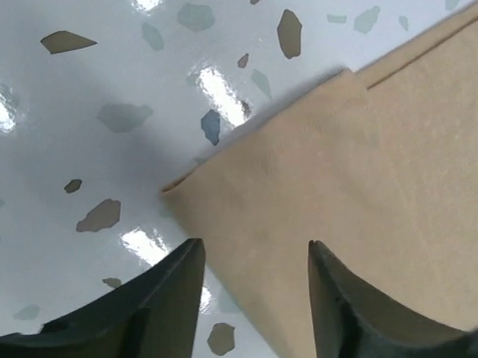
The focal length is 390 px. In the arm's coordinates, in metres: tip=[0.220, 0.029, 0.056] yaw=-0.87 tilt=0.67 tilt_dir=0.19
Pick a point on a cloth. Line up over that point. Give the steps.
Cloth: pixel (441, 176)
Going straight down, the gripper lands at: (222, 209)
Gap right in the picture ≈ 0.138 m
Gap up in the picture ≈ 0.004 m
Picture right, in the arm's axes = (cos(yaw), sin(yaw)) = (cos(-0.87), sin(-0.87)) = (0.645, -0.764)
Picture up, in the arm's axes = (-sin(yaw), cos(yaw)) = (0.764, 0.645)
Move = gap right × picture right + gap up × picture up = 0.138 × (0.645, -0.764) + 0.004 × (0.764, 0.645) = (0.092, -0.103) m
Target = tip + move = (0.220, 0.029) + (0.092, -0.103) = (0.312, -0.074) m
Distance to move = √(0.092² + (-0.103)²) = 0.138 m
Already lined up (within 0.02 m)? 0.138 ≥ 0.02, so no
